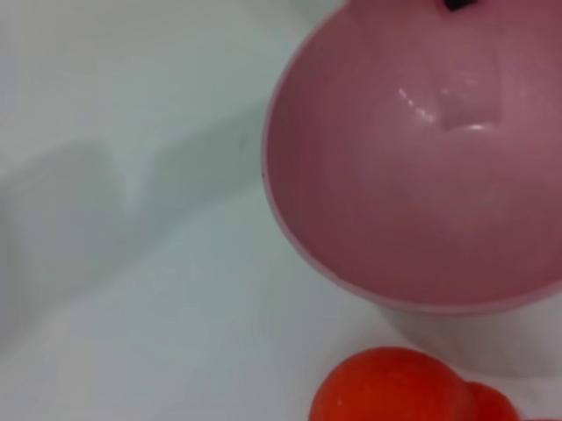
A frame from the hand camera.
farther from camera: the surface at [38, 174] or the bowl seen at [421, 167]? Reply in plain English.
The more distant is the surface at [38, 174].

